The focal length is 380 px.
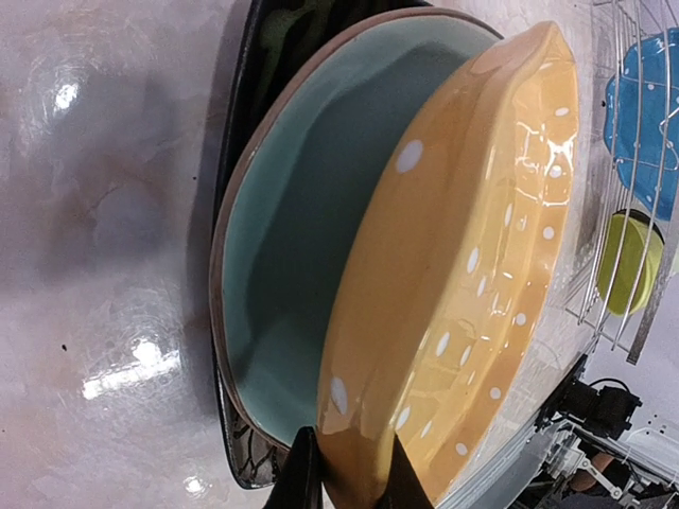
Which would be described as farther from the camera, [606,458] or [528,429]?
[606,458]

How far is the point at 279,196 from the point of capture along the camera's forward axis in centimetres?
9.0

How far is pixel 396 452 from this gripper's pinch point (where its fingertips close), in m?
0.021

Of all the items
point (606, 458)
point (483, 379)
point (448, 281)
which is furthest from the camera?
point (606, 458)

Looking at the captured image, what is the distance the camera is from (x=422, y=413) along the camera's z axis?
156mm

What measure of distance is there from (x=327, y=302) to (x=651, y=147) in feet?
1.187

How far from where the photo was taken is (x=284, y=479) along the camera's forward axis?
68 mm

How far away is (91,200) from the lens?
3.63 inches

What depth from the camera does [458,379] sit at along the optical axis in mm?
174

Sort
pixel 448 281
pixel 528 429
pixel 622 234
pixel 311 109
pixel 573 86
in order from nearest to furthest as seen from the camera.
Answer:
pixel 448 281 < pixel 311 109 < pixel 573 86 < pixel 622 234 < pixel 528 429

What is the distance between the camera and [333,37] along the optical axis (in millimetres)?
94

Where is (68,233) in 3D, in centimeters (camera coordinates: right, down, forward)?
(-8.0, -0.6, 9.0)

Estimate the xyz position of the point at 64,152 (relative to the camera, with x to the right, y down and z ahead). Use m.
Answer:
(-0.078, -0.029, 0.083)

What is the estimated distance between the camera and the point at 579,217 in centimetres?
34.3

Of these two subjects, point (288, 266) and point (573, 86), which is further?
point (573, 86)

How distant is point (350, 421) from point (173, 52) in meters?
0.109

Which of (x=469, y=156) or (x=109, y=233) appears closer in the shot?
(x=469, y=156)

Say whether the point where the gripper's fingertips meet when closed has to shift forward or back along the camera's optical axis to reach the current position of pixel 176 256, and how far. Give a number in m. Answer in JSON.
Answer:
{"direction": "forward", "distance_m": 0.020}

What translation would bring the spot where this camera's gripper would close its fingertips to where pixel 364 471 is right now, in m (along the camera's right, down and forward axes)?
(0.003, -0.008, -0.028)

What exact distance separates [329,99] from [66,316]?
0.103 meters

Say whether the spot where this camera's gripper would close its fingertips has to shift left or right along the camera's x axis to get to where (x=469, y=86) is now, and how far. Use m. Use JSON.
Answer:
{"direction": "right", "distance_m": 0.025}

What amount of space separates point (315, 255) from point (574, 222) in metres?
0.345

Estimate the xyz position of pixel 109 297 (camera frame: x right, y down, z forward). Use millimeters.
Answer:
(-74, 14, 104)

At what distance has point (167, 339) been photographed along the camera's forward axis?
0.395 feet

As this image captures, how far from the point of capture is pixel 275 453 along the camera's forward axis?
5.48 inches

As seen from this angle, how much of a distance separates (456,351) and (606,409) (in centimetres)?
56.1

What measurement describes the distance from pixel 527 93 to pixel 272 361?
14.1cm
